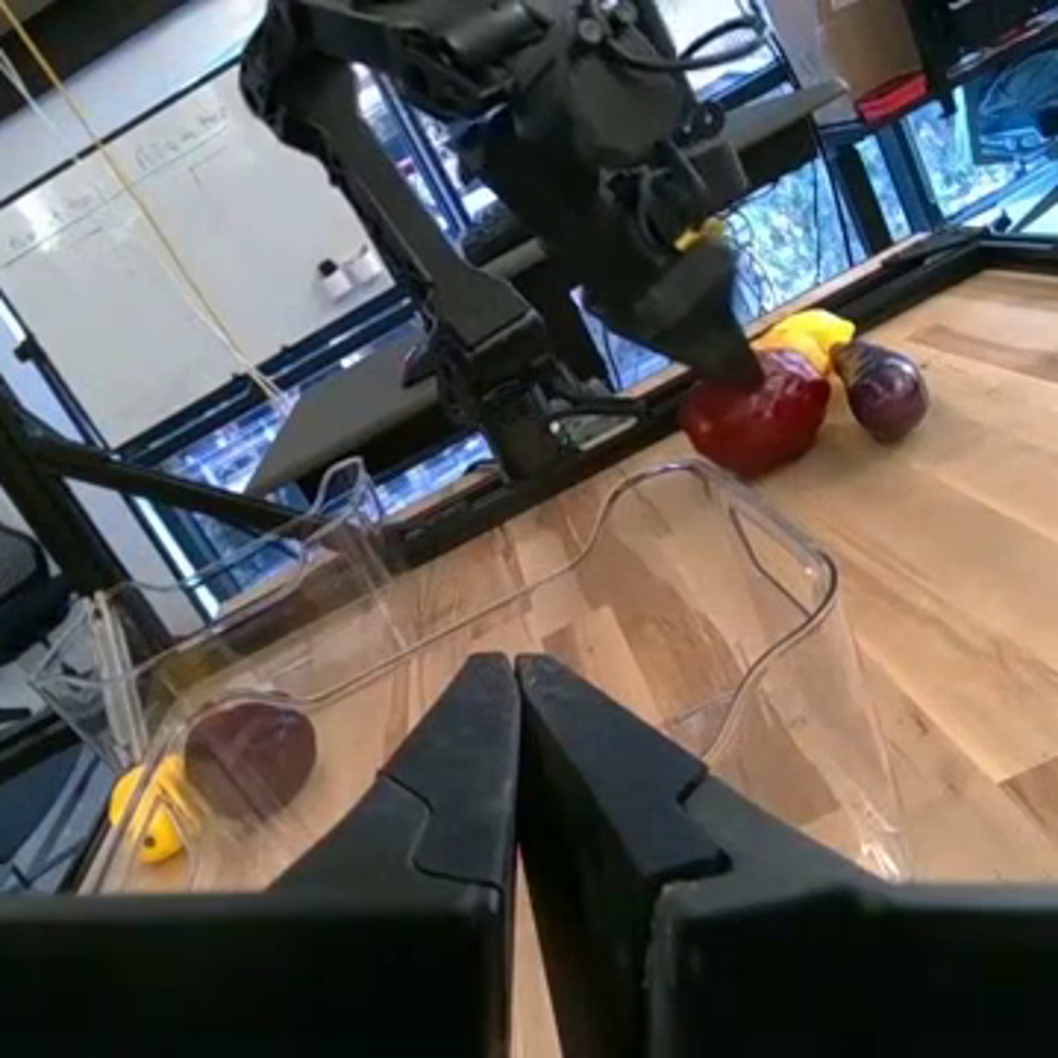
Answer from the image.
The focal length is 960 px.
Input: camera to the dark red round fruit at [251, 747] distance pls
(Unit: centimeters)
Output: The camera is 52.3 cm from the dark red round fruit at [251, 747].
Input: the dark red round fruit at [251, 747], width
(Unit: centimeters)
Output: It measures about 7.0 cm.
